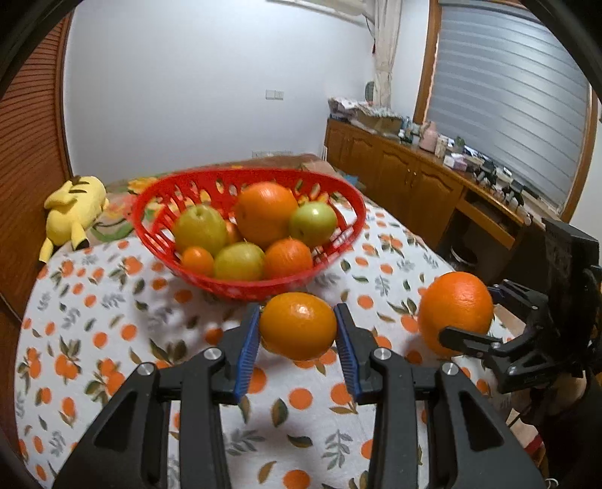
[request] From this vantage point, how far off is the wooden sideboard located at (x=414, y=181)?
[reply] about 139.5 cm
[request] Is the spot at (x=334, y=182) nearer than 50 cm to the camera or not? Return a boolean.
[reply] true
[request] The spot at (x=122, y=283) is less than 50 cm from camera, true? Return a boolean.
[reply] true
